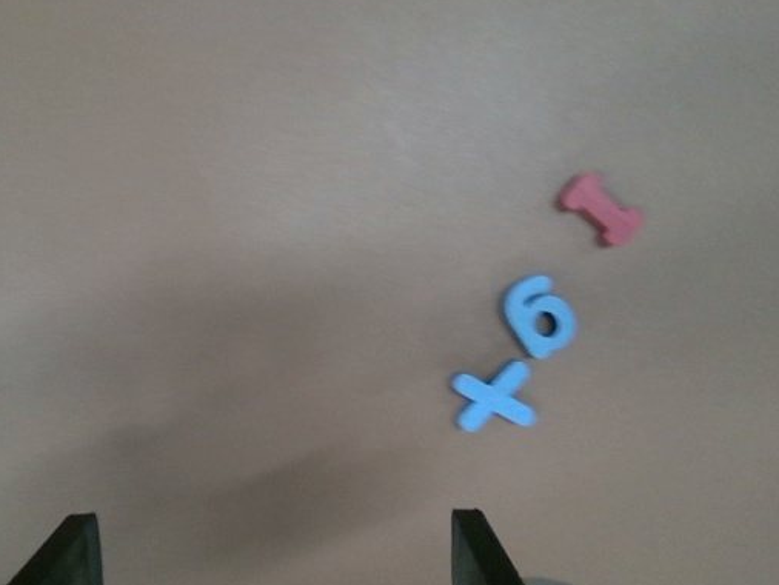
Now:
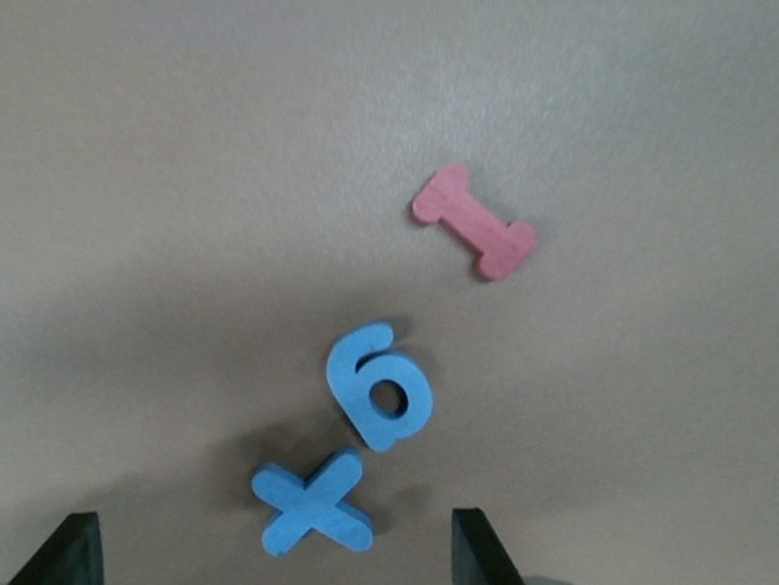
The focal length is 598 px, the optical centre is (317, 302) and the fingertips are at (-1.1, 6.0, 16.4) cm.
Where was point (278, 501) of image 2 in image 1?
[471, 394]
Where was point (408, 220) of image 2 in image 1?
[555, 208]
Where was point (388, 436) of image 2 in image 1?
[546, 348]
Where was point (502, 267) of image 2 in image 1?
[621, 237]
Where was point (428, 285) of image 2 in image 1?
[569, 250]
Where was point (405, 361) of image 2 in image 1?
[558, 299]
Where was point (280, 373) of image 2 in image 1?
[470, 309]
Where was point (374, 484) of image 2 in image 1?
[537, 380]
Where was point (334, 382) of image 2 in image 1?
[509, 313]
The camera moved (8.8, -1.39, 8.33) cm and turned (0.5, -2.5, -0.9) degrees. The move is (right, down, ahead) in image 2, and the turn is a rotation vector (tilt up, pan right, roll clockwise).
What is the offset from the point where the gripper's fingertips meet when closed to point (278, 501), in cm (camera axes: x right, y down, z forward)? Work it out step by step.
In image 1: (471, 394)
Lens distortion: small
Without the rotation = (471, 394) rotated by (-0.5, 2.5, 0.9) degrees = (498, 403)
Disparity in x = 498 - 278 = 220 px
Pixels from centre = 498 - 317 = 181 px
Depth = (focal length * move right - pixels from centre * move ahead) / disparity = (598 * 8.8 - 181 * 8.33) / 220 = (5262.4 - 1507.73) / 220 = 3754.67 / 220 = 17.1 cm
Right of the camera = (x - centre x) * depth / focal length = (278 - 317) * 17.1 / 598 = -1.1 cm
Down from the camera = (y - centre y) * depth / focal length = (501 - 302) * 17.1 / 598 = 5.7 cm
Offset = (right, down, depth) - fingertips = (-1.1, 5.7, 17.1) - (-1.1, 6.0, 16.4) = (0.0, -0.3, 0.7) cm
If I closed now, would that point be between the fingertips? maybe
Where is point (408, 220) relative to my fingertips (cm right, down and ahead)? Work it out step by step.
In image 1: (555, 208)
Lens distortion: small
Without the rotation = (555, 208) rotated by (-0.5, 2.5, 0.9) degrees = (587, 216)
Disparity in x = 587 - 408 = 179 px
Pixels from centre = 587 - 317 = 270 px
Depth = (focal length * move right - pixels from centre * move ahead) / disparity = (598 * 8.8 - 270 * 8.33) / 179 = (5262.4 - 2249.1) / 179 = 3013.3 / 179 = 16.8 cm
Right of the camera = (x - centre x) * depth / focal length = (408 - 317) * 16.8 / 598 = 2.6 cm
Down from the camera = (y - centre y) * depth / focal length = (220 - 302) * 16.8 / 598 = -2.3 cm
Offset = (right, down, depth) - fingertips = (2.6, -2.3, 16.8) - (-1.1, 6.0, 16.4) = (3.7, -8.3, 0.4) cm
If I closed now, would that point be between the fingertips? no
